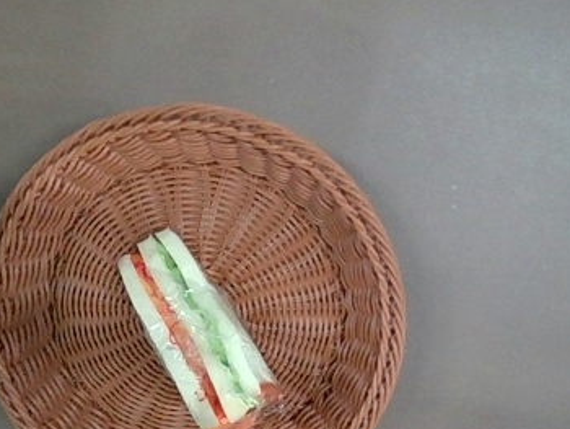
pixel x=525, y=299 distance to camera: 0.478 m.
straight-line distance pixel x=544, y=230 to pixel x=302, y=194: 0.184 m.
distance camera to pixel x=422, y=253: 0.474 m.
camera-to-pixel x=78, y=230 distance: 0.456 m.
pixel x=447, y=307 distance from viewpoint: 0.478 m.
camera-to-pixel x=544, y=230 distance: 0.473 m.
